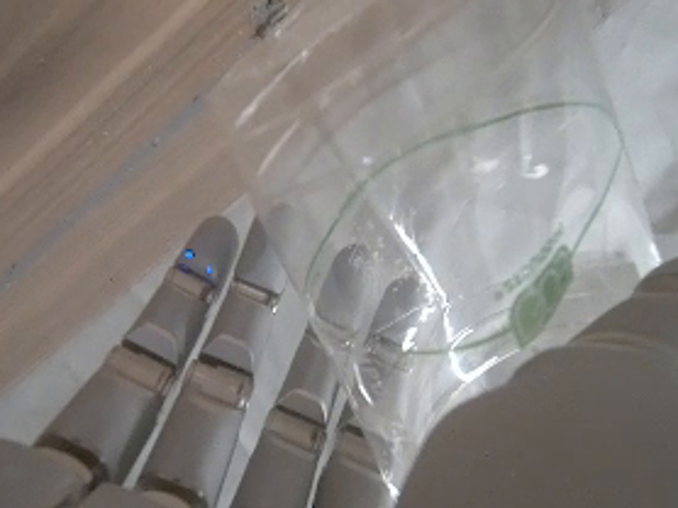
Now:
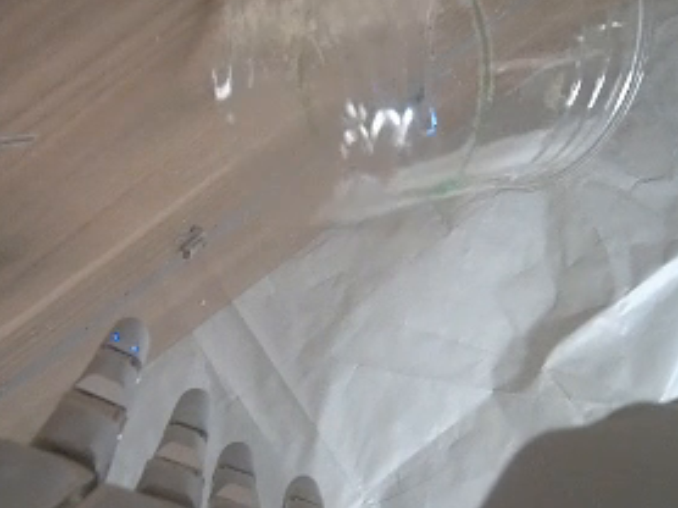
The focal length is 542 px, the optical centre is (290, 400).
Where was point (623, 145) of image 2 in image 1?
out of view
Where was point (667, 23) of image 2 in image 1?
out of view
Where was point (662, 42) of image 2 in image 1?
out of view
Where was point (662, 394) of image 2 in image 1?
out of view
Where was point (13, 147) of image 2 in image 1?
out of view
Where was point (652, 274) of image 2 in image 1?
out of view
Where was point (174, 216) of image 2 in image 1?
out of view
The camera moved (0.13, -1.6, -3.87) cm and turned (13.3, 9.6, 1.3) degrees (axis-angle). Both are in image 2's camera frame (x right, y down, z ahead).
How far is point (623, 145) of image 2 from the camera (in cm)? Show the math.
Match in image 1: out of view, so can't triangulate
Depth ≈ 60.7 cm
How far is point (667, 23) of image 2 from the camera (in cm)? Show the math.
Match in image 1: out of view, so can't triangulate
Depth ≈ 60.6 cm
